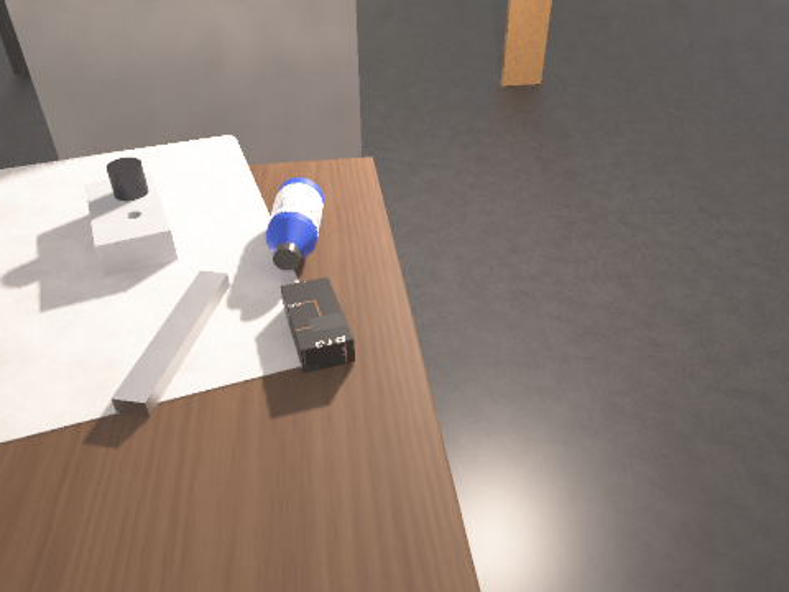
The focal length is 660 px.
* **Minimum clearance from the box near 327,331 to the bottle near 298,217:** 41 millimetres
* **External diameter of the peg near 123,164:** 42 millimetres
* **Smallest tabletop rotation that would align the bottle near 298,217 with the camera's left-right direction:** 90 deg
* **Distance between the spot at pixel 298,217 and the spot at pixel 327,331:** 176 millimetres
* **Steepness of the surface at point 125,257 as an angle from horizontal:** 90 deg
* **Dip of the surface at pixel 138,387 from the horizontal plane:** 0 deg
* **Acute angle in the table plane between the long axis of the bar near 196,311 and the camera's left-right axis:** 80 deg
